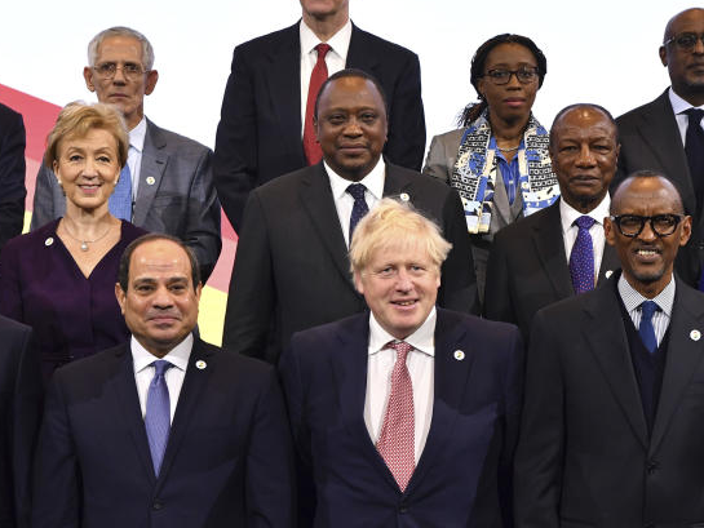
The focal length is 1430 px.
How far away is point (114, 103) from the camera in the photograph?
5341 millimetres

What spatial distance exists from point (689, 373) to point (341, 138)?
137cm

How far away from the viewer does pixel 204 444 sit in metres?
3.61

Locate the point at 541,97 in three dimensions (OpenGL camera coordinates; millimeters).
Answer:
(858, 753, -6477)

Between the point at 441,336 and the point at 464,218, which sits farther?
the point at 464,218

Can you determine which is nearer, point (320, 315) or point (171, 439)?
point (171, 439)

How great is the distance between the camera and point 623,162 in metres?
4.97

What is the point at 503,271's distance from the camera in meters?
4.40

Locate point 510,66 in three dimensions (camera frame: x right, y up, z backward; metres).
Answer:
(0.55, 0.68, -4.96)

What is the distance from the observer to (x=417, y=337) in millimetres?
3718

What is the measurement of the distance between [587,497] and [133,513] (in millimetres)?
1148

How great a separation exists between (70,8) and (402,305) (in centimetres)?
347

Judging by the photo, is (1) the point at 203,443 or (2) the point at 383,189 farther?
(2) the point at 383,189

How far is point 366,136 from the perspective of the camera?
441 centimetres

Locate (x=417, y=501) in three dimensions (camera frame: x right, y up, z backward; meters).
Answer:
(0.17, -0.60, -3.57)

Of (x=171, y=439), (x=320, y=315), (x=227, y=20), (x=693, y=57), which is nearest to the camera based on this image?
(x=171, y=439)

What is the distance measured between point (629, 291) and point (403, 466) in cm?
76

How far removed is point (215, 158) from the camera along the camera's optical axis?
5219 mm

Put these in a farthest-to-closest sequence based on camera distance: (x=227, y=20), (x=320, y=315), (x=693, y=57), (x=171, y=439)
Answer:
(x=227, y=20)
(x=693, y=57)
(x=320, y=315)
(x=171, y=439)

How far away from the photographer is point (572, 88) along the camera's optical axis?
648 cm

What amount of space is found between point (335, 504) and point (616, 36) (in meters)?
3.55

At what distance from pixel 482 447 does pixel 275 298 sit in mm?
975

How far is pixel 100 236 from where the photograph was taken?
4.47m
